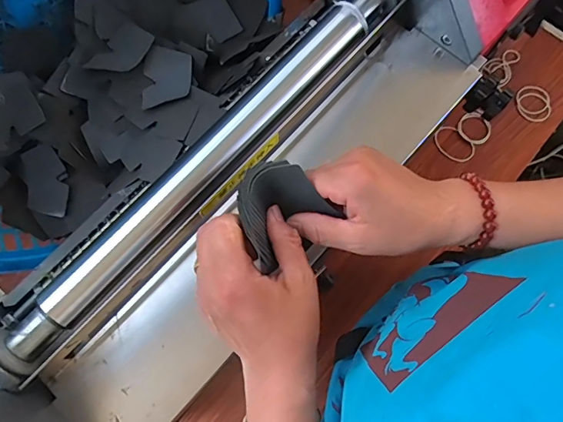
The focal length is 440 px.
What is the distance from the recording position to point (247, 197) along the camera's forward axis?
29.3 centimetres

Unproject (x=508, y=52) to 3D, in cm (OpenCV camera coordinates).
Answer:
(34.3, -23.9, 66.3)

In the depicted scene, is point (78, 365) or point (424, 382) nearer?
point (424, 382)

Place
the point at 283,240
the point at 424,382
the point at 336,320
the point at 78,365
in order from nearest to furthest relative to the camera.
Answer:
the point at 424,382 < the point at 283,240 < the point at 78,365 < the point at 336,320

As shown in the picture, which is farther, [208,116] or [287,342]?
[208,116]

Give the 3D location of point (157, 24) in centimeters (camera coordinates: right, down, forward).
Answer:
(-15.4, -23.1, 54.5)

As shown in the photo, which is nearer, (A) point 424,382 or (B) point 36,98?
(A) point 424,382

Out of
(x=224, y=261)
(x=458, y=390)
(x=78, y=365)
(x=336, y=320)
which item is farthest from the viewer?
(x=336, y=320)

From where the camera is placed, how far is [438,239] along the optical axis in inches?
12.11

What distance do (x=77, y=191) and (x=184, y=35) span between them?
9.22 inches

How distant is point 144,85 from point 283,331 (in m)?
0.352

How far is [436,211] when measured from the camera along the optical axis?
0.990ft

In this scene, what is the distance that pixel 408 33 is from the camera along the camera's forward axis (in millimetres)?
461

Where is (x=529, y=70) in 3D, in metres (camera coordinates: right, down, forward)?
(0.373, -0.211, 0.661)

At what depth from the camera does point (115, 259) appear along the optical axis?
39.6cm

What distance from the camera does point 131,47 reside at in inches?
19.90

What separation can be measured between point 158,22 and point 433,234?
1.416 ft

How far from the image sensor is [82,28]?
0.510 meters

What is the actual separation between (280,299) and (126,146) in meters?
0.300

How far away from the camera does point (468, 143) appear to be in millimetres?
629

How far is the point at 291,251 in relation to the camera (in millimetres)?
304

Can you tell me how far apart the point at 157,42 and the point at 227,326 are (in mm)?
365

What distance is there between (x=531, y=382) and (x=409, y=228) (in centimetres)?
13.1
